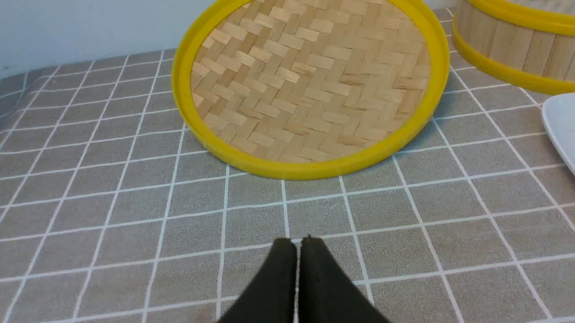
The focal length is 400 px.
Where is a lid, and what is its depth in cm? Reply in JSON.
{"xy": [310, 85], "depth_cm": 38.5}
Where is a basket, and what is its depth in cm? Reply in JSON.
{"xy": [507, 45], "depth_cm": 38.7}
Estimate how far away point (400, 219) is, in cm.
29.2
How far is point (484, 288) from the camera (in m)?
0.247
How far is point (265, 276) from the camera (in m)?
0.091
